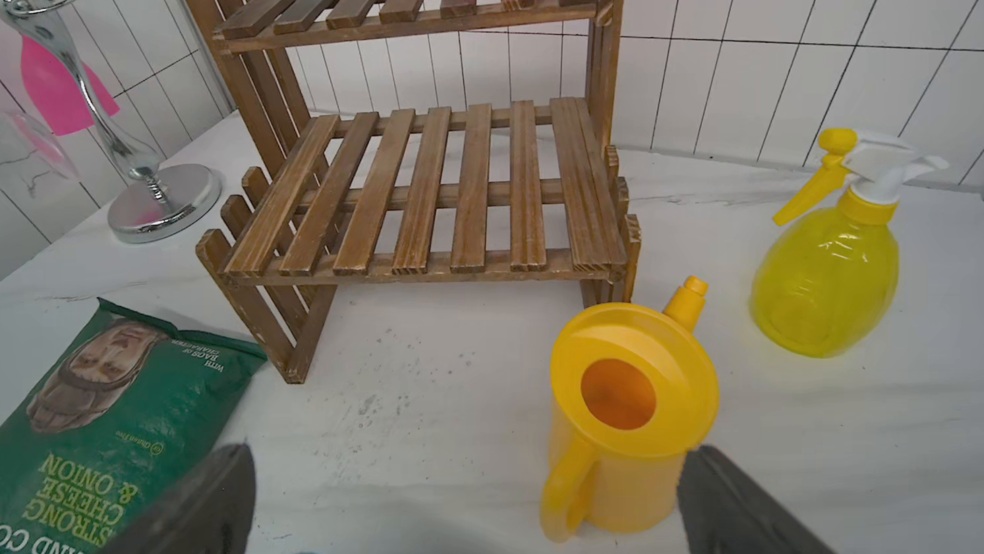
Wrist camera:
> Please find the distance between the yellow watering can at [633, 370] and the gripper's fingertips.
8.0 in.
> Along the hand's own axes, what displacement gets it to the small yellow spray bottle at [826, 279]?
10.8 in right; 4.1 in down; 8.8 in forward.
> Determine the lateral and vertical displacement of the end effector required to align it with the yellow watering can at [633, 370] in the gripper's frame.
3.9 in right; 4.3 in down.
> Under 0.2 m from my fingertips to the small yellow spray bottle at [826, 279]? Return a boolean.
false
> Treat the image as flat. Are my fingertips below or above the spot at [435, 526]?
Above.
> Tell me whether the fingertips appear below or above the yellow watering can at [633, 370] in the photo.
Below.
